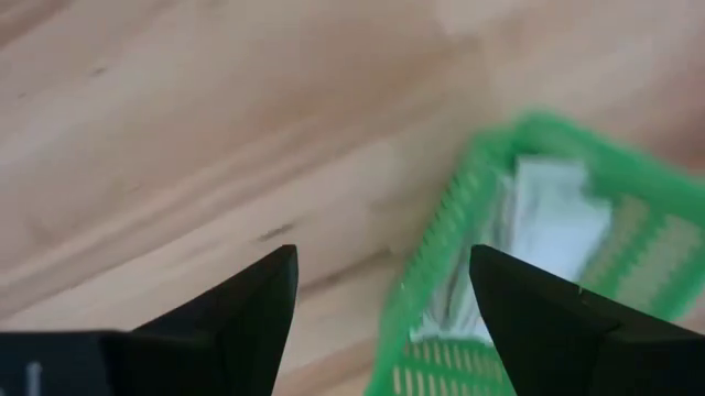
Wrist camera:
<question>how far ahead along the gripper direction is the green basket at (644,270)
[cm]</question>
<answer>Roughly 5.0 cm.</answer>
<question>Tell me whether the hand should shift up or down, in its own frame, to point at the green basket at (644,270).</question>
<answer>Shift down.</answer>
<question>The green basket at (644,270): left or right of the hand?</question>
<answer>Right, that's it.</answer>
